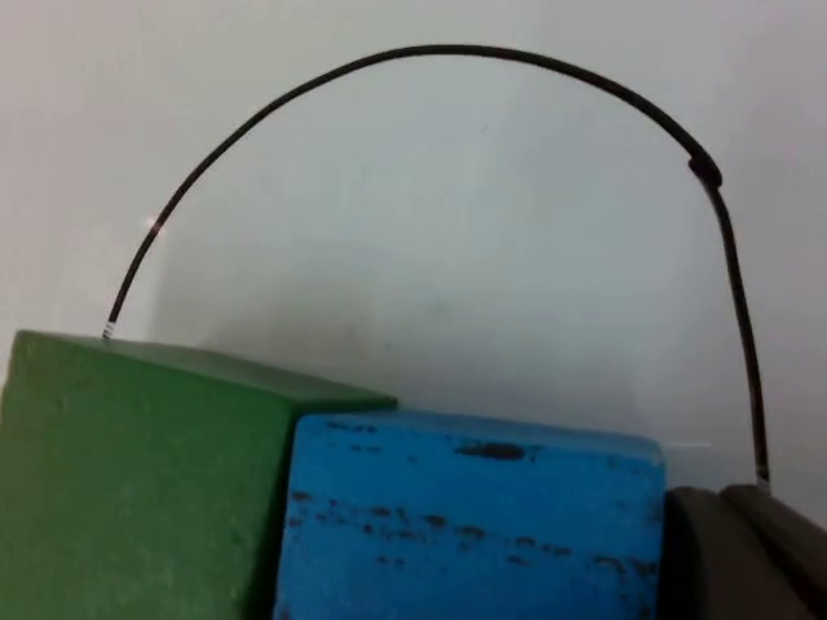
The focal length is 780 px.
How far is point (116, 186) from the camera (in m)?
0.199
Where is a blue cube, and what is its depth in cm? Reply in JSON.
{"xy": [465, 518], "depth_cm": 11.1}
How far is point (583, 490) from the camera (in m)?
0.108
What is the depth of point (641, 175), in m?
0.164
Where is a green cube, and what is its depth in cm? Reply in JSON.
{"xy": [131, 479], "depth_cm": 12.8}
